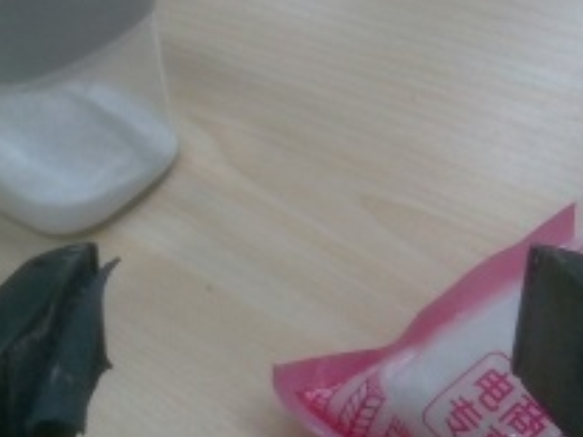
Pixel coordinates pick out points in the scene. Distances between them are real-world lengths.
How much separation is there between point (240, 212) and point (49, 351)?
0.514ft

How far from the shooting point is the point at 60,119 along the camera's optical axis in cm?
19.0

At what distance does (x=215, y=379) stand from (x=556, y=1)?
0.29 meters

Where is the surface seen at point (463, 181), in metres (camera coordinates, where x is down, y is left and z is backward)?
(-0.014, -0.066, -0.243)

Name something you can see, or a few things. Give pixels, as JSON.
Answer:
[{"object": "clear plastic container", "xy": [38, 69]}]

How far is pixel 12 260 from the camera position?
0.703 feet

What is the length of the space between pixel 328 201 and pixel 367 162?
0.03m

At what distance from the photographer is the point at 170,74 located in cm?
29.8

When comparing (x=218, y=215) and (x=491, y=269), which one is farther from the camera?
(x=218, y=215)

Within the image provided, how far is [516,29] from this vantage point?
0.33 metres

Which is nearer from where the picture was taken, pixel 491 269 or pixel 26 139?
pixel 491 269

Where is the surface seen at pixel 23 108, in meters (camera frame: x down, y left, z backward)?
(-0.033, 0.081, -0.181)

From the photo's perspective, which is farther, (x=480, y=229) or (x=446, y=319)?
(x=480, y=229)

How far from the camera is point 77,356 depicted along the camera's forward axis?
8.1 cm

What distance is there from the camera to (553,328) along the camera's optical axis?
9.1 cm

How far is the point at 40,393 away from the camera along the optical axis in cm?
7.2

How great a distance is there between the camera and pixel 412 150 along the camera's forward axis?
256 millimetres

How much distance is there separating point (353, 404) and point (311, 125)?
0.471 feet
